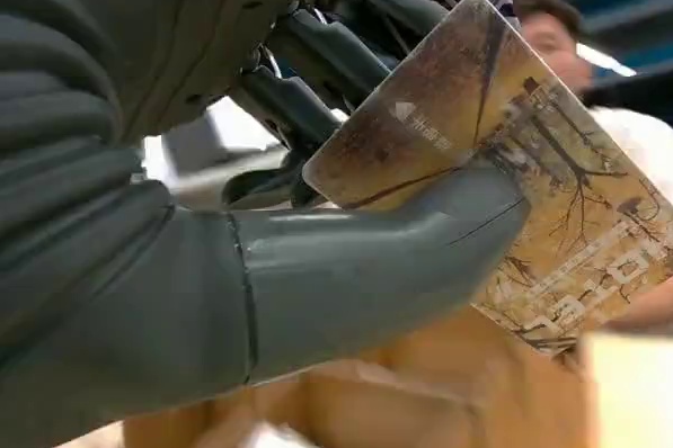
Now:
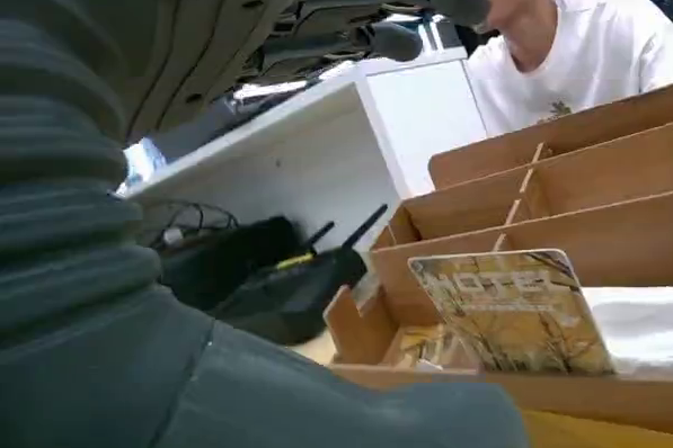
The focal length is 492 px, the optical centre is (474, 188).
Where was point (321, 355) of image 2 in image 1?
hidden
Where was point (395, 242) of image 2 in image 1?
hidden
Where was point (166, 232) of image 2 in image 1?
hidden
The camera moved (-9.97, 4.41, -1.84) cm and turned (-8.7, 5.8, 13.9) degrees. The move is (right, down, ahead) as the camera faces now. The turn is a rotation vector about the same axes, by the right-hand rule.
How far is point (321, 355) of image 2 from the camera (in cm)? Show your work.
Match in image 1: hidden, so can't triangulate
Estimated depth: about 45.3 cm
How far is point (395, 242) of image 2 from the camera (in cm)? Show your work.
Match in image 1: hidden, so can't triangulate
Estimated depth: about 31.6 cm
